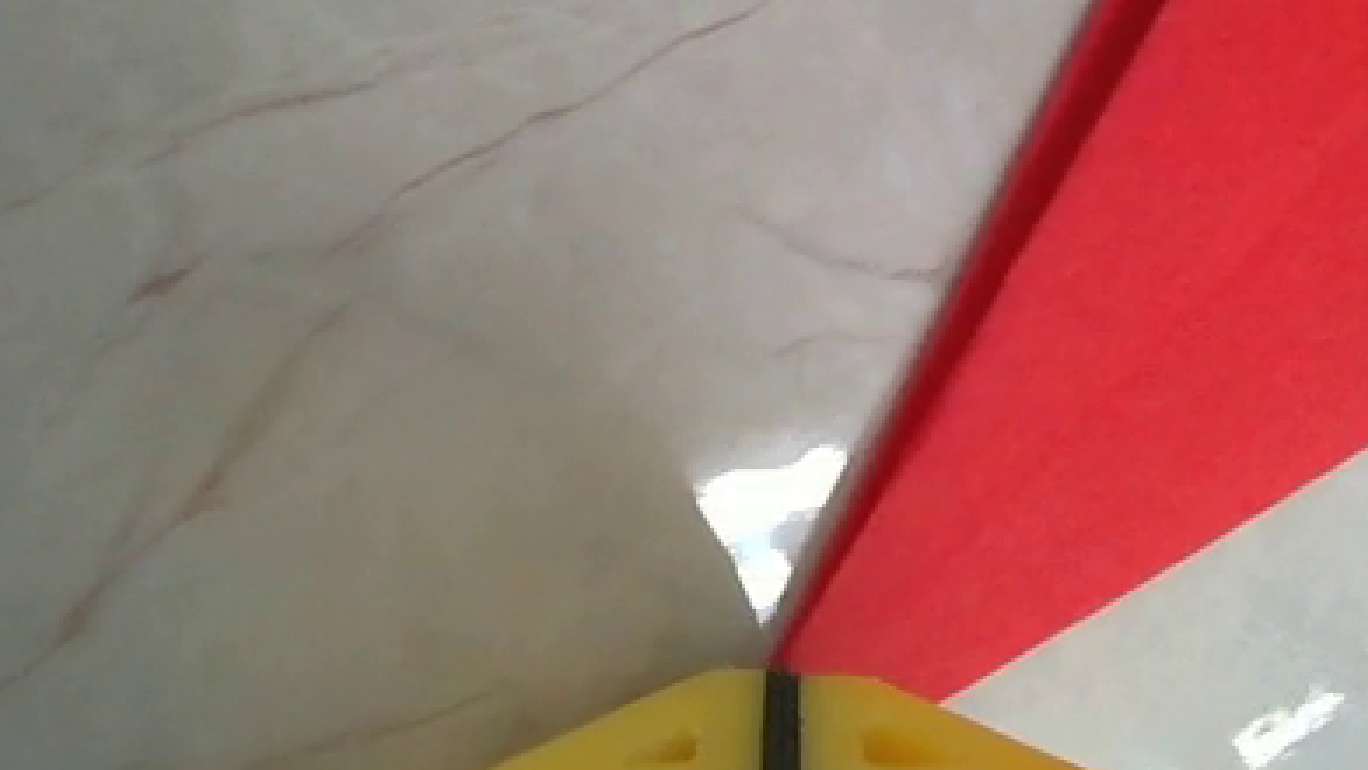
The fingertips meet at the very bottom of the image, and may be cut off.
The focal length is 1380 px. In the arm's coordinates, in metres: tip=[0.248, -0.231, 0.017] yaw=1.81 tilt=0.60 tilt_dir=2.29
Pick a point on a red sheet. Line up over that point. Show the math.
Red sheet: pixel (1331, 166)
Spot straight below the gripper: (758, 730)
Offset right in the picture ≈ 0.054 m
Offset up in the picture ≈ 0.035 m
Picture right, in the arm's axes = (cos(yaw), sin(yaw)) = (cos(1.81), sin(1.81)) = (-0.237, 0.972)
Picture up, in the arm's axes = (-sin(yaw), cos(yaw)) = (-0.972, -0.237)
Move = offset right * picture right + offset up * picture up = 0.054 * (-0.237, 0.972) + 0.035 * (-0.972, -0.237) = (-0.047, 0.044) m
Target = tip + move = (0.248, -0.231) + (-0.047, 0.044) = (0.201, -0.187) m
Distance to move = sqrt((-0.047)^2 + 0.044^2) = 0.064 m
Lined up before the move (within 0.02 m)? 0.064 >= 0.02, so no
